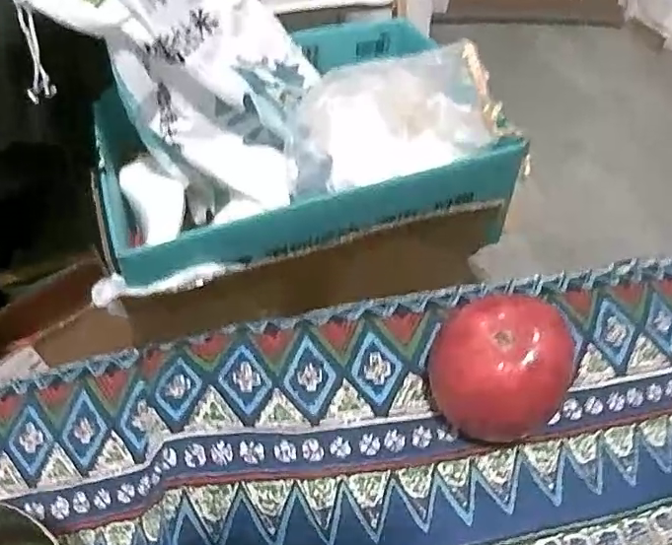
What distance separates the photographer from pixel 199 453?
272 millimetres

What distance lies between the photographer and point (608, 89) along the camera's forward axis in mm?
1335

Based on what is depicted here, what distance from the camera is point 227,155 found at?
19.83 inches

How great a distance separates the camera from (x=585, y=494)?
279 millimetres

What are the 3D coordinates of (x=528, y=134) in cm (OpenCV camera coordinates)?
(37.8, -29.3, 117.1)

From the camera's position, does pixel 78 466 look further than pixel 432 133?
No

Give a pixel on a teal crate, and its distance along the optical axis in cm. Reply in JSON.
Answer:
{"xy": [309, 211], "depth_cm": 46.2}

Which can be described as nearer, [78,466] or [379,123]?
[78,466]

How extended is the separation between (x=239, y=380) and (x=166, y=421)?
43 mm

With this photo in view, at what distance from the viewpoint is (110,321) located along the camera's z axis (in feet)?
2.153

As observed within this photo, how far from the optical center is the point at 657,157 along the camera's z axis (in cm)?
113.3

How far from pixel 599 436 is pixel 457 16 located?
1.525m

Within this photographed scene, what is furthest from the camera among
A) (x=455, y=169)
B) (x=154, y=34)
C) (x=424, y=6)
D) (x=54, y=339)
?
(x=424, y=6)

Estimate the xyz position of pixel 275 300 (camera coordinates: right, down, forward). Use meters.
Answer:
(-0.051, 0.023, 0.513)

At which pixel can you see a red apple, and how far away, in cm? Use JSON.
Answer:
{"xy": [501, 366], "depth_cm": 26.4}

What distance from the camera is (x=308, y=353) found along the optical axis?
0.320 metres

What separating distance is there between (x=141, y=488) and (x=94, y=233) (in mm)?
513

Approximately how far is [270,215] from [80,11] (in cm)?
21.8

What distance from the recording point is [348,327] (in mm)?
331
